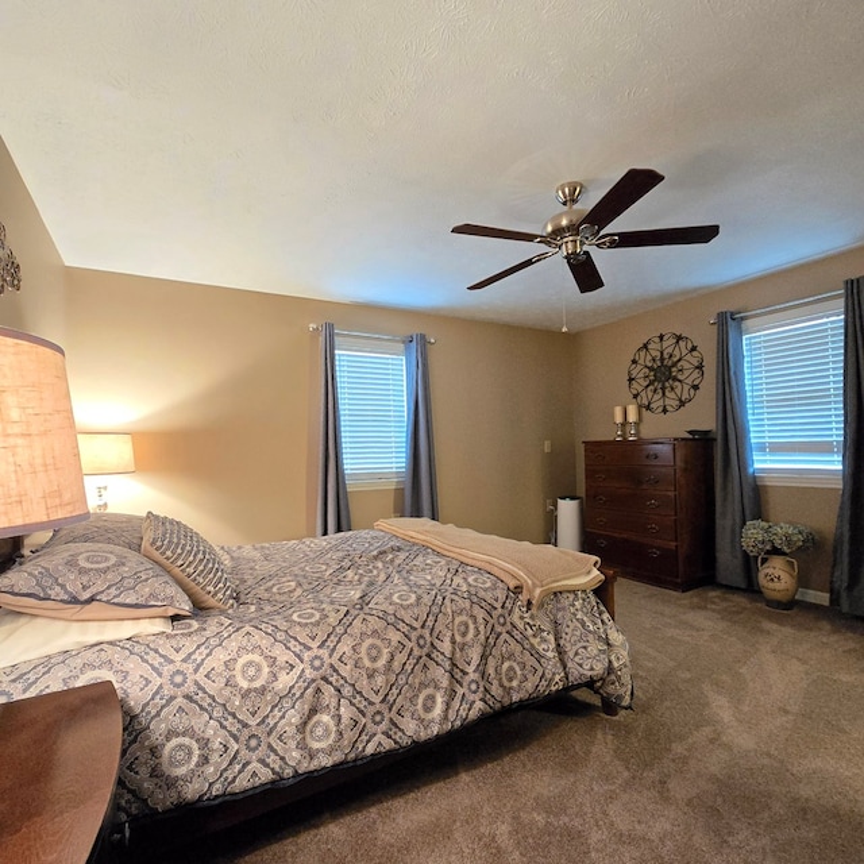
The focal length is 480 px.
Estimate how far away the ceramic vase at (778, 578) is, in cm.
342.2
